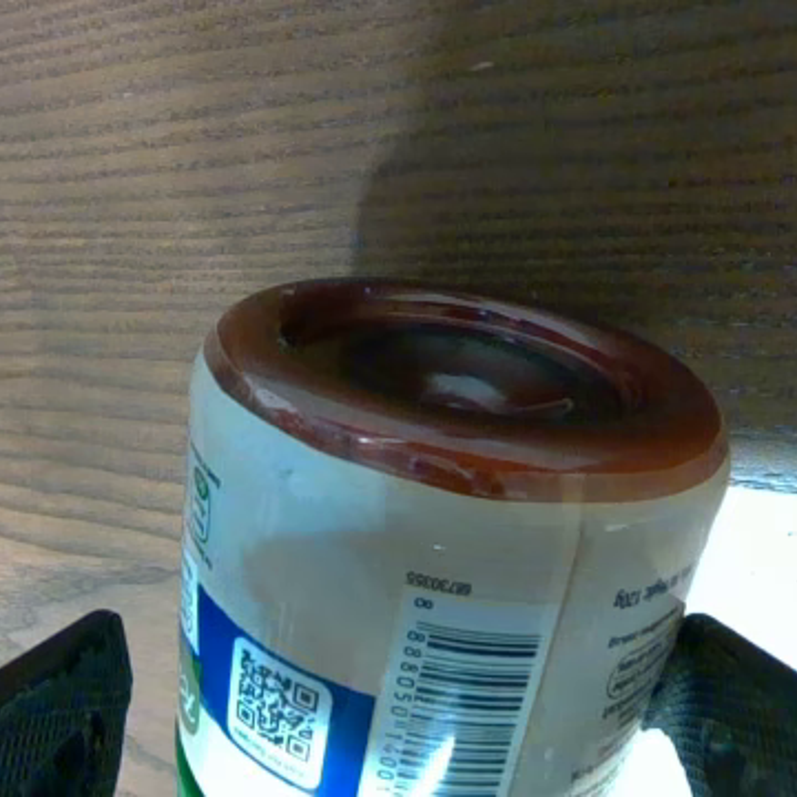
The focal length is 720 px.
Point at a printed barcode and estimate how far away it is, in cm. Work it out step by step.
Position in the image: (452, 709)
Opposite edges: (383, 686), (526, 717)
Size in the image = sqrt((526 - 383)^2 + (717 - 686)^2) = 146 px
Physical size: about 1.5 cm
Depth = focal length * physical size / size in the image = 720 * 1.5 / 146 = 7.4 cm
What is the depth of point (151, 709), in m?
0.19
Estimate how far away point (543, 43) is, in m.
0.11
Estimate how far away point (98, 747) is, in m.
0.09
